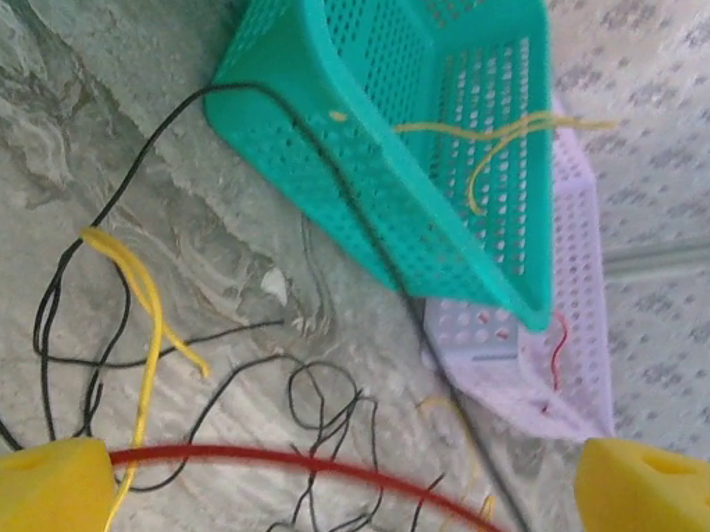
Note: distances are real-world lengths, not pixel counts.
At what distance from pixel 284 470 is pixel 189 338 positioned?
0.090 metres

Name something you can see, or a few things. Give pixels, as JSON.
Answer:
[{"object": "red cable", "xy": [302, 463]}]

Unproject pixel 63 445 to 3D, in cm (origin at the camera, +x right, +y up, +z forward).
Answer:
(-4.6, -2.8, 8.4)

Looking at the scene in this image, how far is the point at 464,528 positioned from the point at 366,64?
0.373 metres

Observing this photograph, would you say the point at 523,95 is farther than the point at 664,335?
No

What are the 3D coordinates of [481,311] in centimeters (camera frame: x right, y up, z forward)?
(9.1, -3.3, 39.8)

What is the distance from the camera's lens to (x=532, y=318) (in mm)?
327

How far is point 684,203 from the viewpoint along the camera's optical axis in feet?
2.536

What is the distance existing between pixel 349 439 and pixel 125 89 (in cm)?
23.2

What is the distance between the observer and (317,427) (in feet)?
1.025

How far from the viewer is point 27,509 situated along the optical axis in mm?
70

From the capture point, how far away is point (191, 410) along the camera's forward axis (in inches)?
9.61

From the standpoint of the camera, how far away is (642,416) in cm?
77.4

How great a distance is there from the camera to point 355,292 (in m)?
0.365

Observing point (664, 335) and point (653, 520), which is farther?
point (664, 335)

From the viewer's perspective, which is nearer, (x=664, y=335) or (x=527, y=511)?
(x=527, y=511)

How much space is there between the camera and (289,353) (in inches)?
11.95

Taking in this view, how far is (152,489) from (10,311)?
9.2 cm
